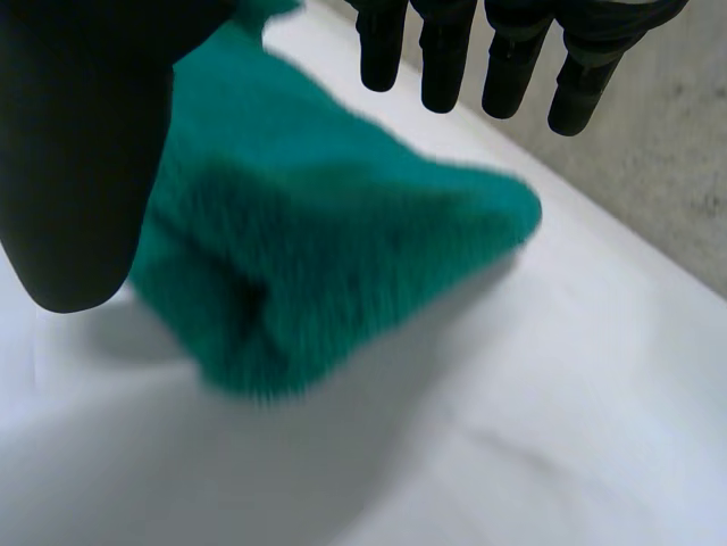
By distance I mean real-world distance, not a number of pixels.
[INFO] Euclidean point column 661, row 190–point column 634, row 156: 5.2 cm
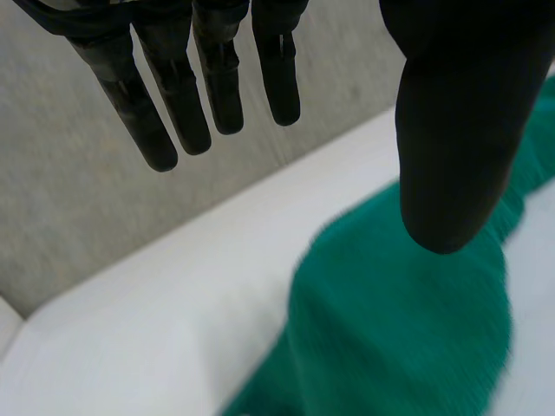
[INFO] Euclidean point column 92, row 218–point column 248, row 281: 37.1 cm
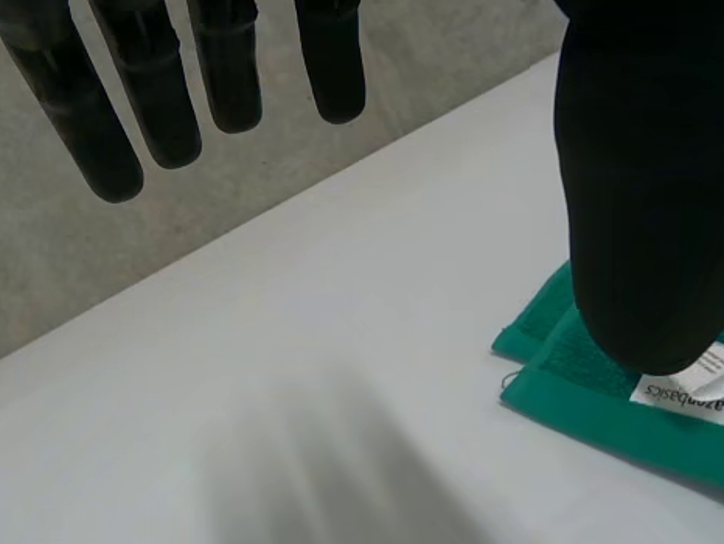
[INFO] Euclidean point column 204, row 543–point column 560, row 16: 71.5 cm
